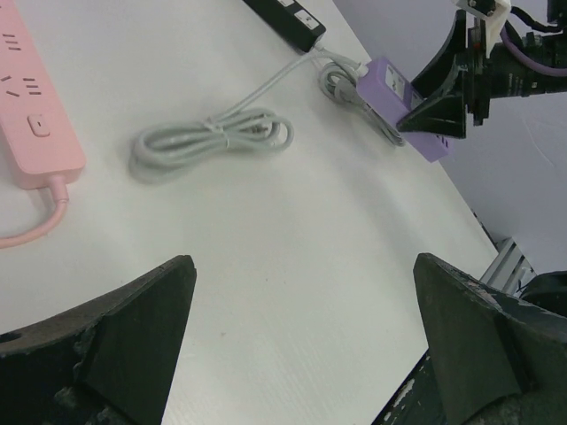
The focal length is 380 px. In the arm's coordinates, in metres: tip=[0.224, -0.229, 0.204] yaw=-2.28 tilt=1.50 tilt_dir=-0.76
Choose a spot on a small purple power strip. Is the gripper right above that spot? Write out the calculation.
Small purple power strip: pixel (384, 88)
Where the gripper would land: (157, 362)
Offset right in the image ≈ 0.156 m
Offset up in the image ≈ 0.292 m
Image right, in the arm's axes = (cos(yaw), sin(yaw)) = (cos(-2.28), sin(-2.28)) = (-0.651, -0.759)
Image up, in the arm's axes = (-sin(yaw), cos(yaw)) = (0.759, -0.651)
Move = offset right · image right + offset up · image up = 0.156 · (-0.651, -0.759) + 0.292 · (0.759, -0.651) = (0.120, -0.308) m
Target = tip + move = (0.224, -0.229) + (0.120, -0.308) = (0.344, -0.537) m
Distance to move = √(0.120² + (-0.308)²) = 0.331 m
Lined up (within 0.02 m)? 0.331 ≥ 0.02, so no
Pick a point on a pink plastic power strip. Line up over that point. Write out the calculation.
Pink plastic power strip: pixel (43, 150)
Where the gripper would land: (157, 362)
Offset right in the image ≈ -0.118 m
Offset up in the image ≈ 0.125 m
Image right, in the arm's axes = (cos(yaw), sin(yaw)) = (cos(-2.28), sin(-2.28)) = (-0.651, -0.759)
Image up, in the arm's axes = (-sin(yaw), cos(yaw)) = (0.759, -0.651)
Move = offset right · image right + offset up · image up = -0.118 · (-0.651, -0.759) + 0.125 · (0.759, -0.651) = (0.172, 0.008) m
Target = tip + move = (0.224, -0.229) + (0.172, 0.008) = (0.396, -0.221) m
Distance to move = √(0.172² + 0.008²) = 0.172 m
Lined up to begin with (within 0.02 m)? 0.172 ≥ 0.02, so no
